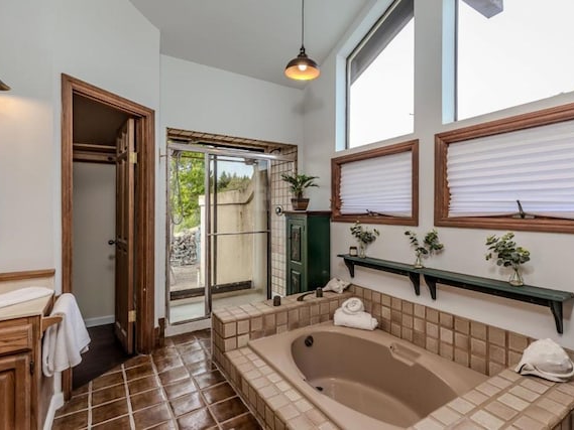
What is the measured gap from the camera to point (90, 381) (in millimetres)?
2369

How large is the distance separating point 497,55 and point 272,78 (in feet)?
7.59

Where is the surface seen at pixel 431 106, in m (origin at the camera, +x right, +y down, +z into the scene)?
(1.13, -0.86, 2.31)

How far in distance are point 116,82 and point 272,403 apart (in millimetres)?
2585

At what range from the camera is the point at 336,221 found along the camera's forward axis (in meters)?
3.28

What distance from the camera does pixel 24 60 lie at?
6.34ft

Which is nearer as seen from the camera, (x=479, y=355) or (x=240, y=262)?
(x=479, y=355)

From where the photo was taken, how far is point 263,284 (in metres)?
4.04

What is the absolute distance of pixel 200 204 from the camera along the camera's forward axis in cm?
346

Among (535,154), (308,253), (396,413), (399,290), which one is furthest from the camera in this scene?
(308,253)

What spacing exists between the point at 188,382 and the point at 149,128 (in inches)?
85.8

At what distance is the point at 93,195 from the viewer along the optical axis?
138 inches

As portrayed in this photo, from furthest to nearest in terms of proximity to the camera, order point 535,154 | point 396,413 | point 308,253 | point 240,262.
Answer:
point 240,262, point 308,253, point 396,413, point 535,154

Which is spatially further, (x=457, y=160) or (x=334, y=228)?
(x=334, y=228)

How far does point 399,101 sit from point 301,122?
57.9 inches

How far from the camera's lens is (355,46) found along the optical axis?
126 inches

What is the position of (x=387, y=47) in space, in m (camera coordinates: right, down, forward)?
(1.00, -1.65, 2.91)

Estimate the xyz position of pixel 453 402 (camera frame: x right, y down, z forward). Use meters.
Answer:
(0.82, 0.93, 1.45)

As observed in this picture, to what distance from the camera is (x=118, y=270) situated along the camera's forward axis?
127 inches

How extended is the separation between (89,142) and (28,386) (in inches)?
125

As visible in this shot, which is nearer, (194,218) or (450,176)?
(450,176)

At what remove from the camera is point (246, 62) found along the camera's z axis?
3317mm

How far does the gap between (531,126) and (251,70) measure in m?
2.77
